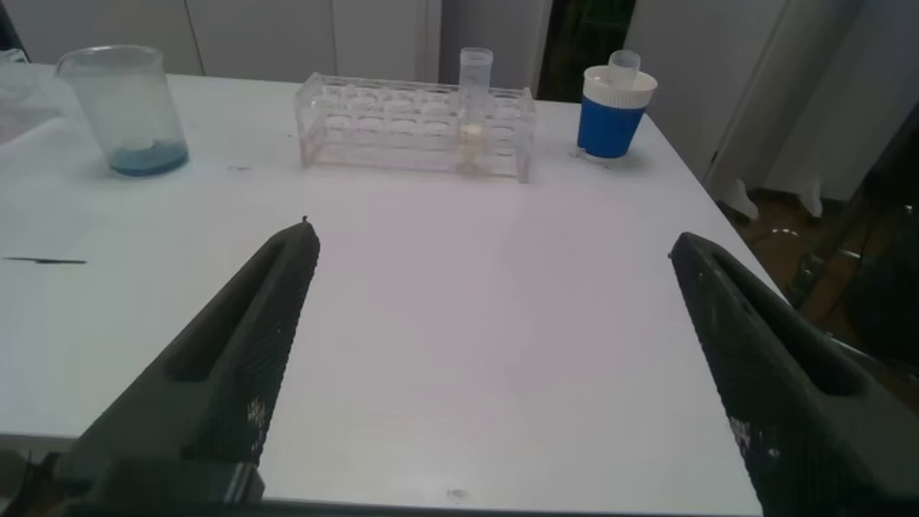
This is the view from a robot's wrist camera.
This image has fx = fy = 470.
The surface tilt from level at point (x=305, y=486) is 0°.
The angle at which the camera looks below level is 40°.
